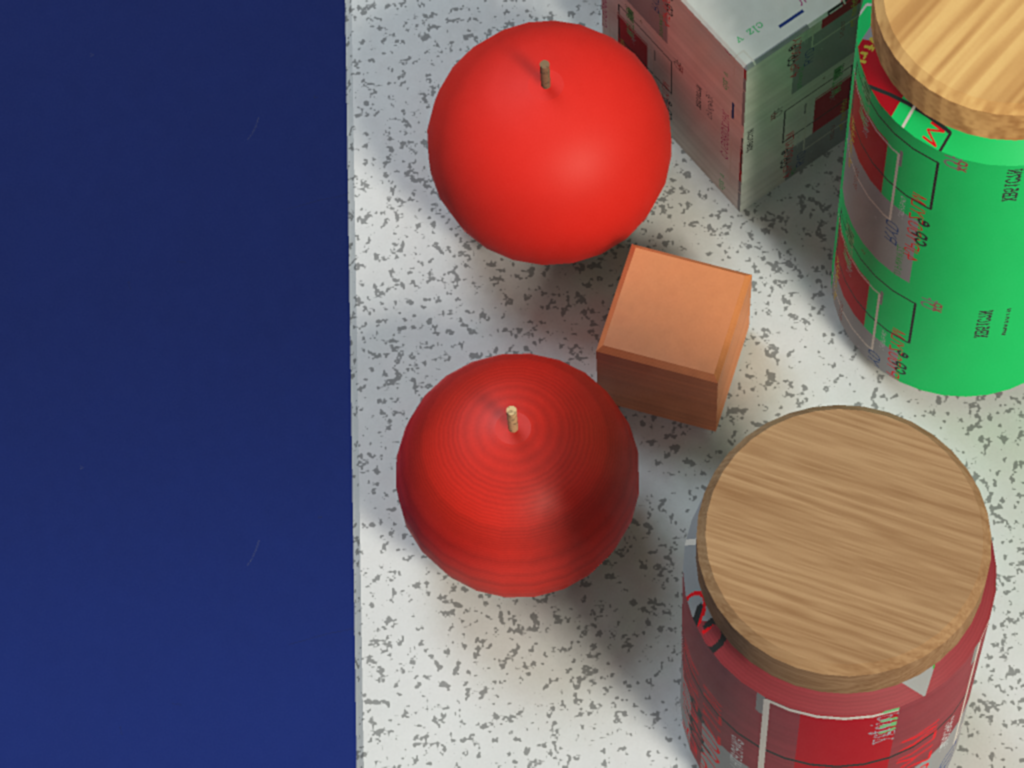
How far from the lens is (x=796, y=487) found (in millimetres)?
704

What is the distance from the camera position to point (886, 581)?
2.274 ft

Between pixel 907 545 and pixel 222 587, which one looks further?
pixel 222 587

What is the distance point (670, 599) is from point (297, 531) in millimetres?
823

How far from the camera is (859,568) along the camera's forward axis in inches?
27.36

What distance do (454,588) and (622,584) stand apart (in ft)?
0.143

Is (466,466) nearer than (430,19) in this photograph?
Yes

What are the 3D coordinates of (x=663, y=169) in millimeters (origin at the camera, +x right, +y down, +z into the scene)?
(40, -56, 831)

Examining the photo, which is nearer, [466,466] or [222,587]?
[466,466]

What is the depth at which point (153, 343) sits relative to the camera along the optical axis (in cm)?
167.6

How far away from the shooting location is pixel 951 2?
2.351 ft

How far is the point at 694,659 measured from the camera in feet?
2.403

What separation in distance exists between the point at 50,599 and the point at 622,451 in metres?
0.873

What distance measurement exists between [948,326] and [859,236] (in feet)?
0.107

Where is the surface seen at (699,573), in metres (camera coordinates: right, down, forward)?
(0.042, 0.042, 0.703)

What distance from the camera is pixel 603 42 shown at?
32.62 inches

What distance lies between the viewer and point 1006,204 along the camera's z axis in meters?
0.737
